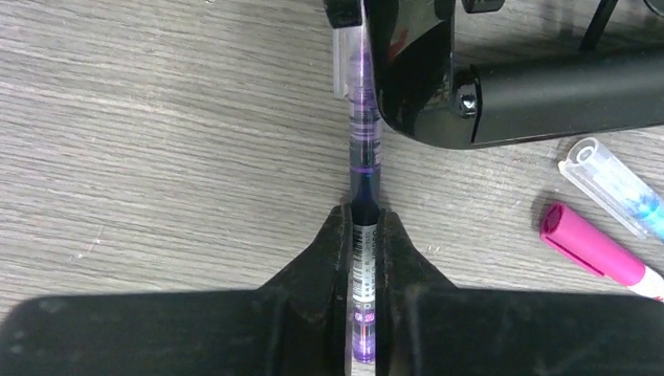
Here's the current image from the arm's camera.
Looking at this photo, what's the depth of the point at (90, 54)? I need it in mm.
That's 132 millimeters.
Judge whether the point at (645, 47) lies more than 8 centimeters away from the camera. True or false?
true
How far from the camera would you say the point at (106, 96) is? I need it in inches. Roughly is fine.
Close to 5 inches.
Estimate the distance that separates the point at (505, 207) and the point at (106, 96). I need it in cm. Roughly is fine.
Somewhere around 13 centimeters.
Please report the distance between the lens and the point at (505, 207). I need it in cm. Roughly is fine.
Maybe 15 centimeters.
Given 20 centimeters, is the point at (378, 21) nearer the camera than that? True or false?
true
